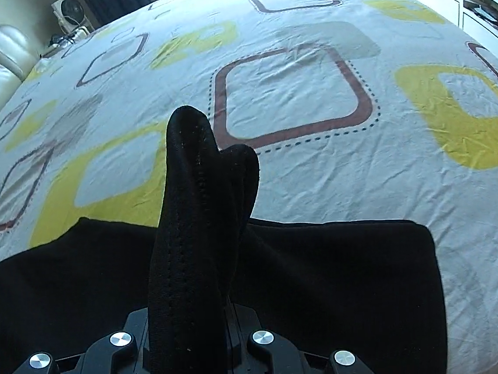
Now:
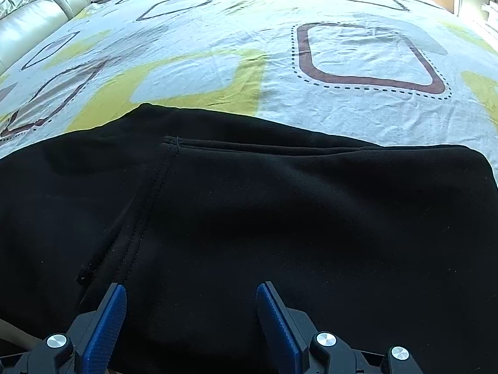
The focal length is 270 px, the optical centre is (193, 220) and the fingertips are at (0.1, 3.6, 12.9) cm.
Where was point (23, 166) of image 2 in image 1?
[5, 278]
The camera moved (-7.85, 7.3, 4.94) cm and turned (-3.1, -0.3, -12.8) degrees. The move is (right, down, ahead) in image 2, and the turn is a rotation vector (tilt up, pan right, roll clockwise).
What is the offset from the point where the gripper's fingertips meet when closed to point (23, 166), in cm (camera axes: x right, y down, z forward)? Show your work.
Same point in image 1: (5, 278)
Lens distortion: too large to triangulate
Depth ≈ 26.7 cm
Right of the camera ≈ -20.0 cm
Down from the camera ≈ -6.4 cm
From the fingertips = (right, down, depth) - fingertips = (-20.0, -6.4, 26.7) - (0.1, 3.6, 12.9) = (-20.1, -10.0, 13.8) cm
Between the fingers? no
